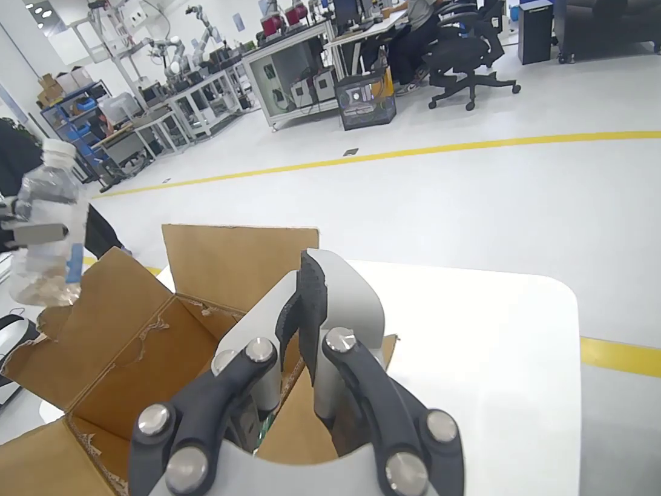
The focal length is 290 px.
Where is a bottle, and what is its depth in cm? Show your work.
Pixel: (44, 272)
Opposite edges: (42, 305), (57, 140)
Size in pixels = √((57 − 42)² + (305 − 140)²) = 166 px
Physical size ≈ 18.4 cm
Depth = focal length × physical size ÷ size in pixels = 290 × 18.4 ÷ 166 = 32.1 cm
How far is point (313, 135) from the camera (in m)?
3.038
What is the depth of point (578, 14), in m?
1.948
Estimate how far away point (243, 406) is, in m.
0.081
